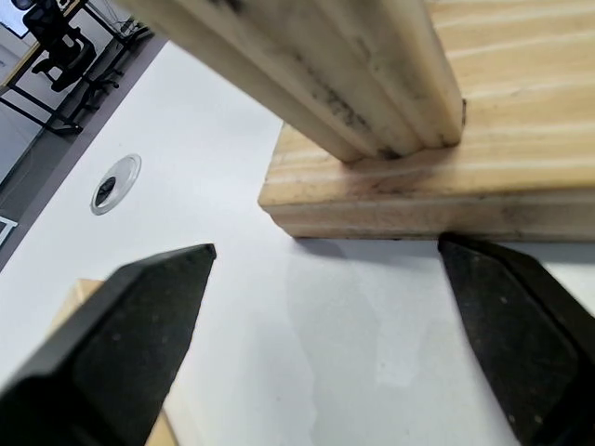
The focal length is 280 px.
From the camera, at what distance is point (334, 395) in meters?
0.096

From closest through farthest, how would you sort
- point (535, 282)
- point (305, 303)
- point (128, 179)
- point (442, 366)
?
point (535, 282) → point (442, 366) → point (305, 303) → point (128, 179)

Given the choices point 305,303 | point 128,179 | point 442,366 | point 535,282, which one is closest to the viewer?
point 535,282

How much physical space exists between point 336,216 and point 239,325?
0.220ft

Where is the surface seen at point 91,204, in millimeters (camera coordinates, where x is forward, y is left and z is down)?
(258, 198, -30)

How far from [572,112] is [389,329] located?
0.255ft

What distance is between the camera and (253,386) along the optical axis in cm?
11.1

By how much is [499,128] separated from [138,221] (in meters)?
0.223

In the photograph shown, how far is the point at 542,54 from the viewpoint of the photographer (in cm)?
7.7

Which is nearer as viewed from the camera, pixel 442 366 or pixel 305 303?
pixel 442 366

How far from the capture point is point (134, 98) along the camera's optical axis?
0.325 m

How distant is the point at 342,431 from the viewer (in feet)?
0.296

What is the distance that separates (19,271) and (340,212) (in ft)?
1.126

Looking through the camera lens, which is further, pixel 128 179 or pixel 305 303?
pixel 128 179

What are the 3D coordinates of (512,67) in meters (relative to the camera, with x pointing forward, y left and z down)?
(0.080, -0.058, -0.049)

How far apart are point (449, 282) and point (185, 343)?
0.271 feet

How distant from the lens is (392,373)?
9.1 centimetres

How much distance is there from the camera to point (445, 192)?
0.076 metres

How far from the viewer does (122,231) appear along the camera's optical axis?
8.46 inches

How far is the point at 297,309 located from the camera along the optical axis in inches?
4.61

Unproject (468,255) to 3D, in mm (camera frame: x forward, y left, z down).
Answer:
(73, -41, 5)

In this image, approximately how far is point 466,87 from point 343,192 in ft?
0.155
